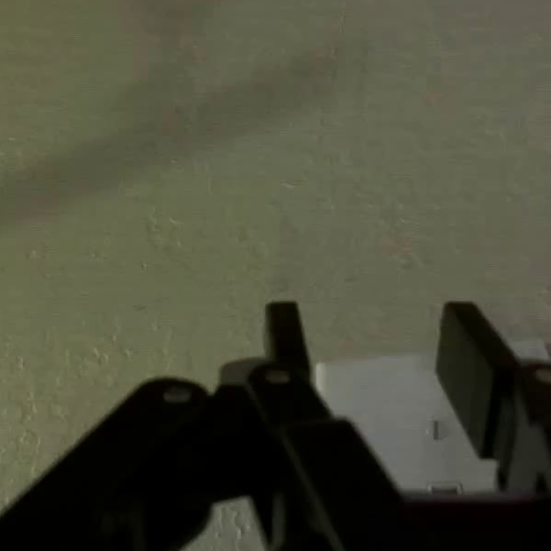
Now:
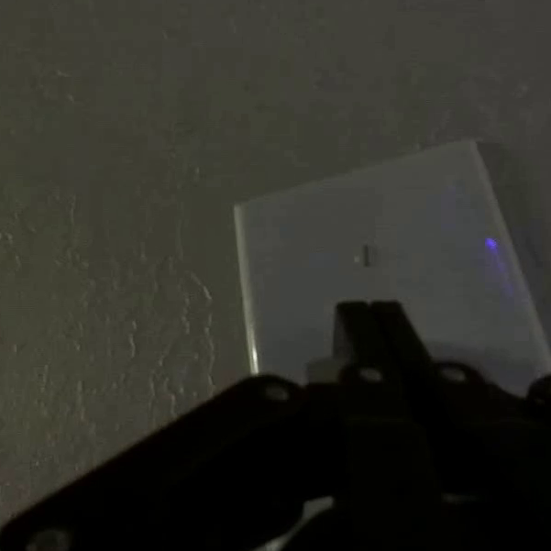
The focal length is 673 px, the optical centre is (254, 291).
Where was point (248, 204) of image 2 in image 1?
[330, 364]
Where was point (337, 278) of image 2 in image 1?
[406, 445]
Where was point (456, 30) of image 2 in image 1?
[531, 243]
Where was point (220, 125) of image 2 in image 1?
[311, 289]
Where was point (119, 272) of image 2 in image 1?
hidden
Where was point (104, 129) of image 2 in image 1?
[205, 275]
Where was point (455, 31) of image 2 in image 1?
[530, 243]
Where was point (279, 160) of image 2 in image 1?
[361, 329]
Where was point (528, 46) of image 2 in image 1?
out of view
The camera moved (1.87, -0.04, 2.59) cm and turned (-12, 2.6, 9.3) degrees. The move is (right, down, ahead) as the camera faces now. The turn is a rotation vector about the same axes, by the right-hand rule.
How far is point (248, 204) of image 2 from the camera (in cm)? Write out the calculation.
In image 1: (330, 364)
Lens distortion: small
With the camera's turn undone = (330, 364) rotated by (12, -2.6, -9.3) degrees = (299, 212)
Parallax in x = 299 - 248 = 51 px
Pixels from centre = 299 - 254 = 45 px
Depth = (focal length * move right - pixels from centre * move ahead) / parallax = (673 * 1.87 - 45 * 2.59) / 51 = (1258.51 - 116.55) / 51 = 1141.96 / 51 = 22.4 cm
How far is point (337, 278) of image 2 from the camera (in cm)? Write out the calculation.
In image 1: (406, 445)
Lens distortion: small
With the camera's turn undone = (406, 445) rotated by (12, -2.6, -9.3) degrees = (382, 278)
Parallax in x = 382 - 337 = 45 px
Pixels from centre = 382 - 254 = 128 px
Depth = (focal length * move right - pixels from centre * move ahead) / parallax = (673 * 1.87 - 128 * 2.59) / 45 = (1258.51 - 331.52) / 45 = 926.99 / 45 = 20.6 cm
